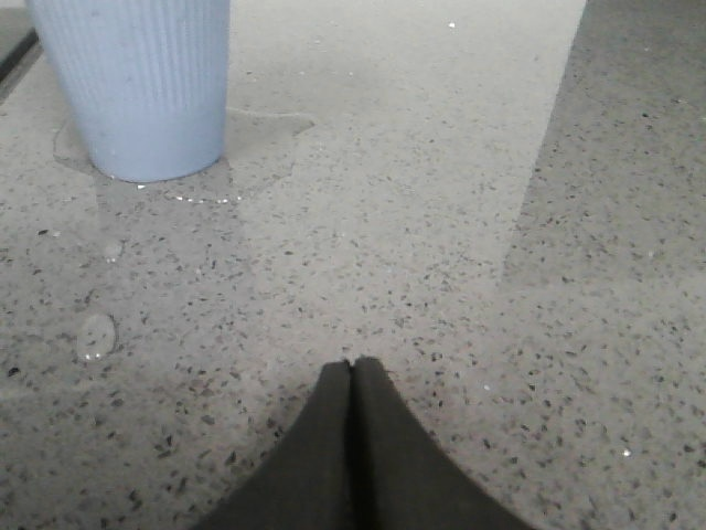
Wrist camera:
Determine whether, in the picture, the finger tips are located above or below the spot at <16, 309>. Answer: below
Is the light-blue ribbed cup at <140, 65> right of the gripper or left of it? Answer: left
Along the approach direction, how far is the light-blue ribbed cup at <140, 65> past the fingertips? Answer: 10.2 centimetres
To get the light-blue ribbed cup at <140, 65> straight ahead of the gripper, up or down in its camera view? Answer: up
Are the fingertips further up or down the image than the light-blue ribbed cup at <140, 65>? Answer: down
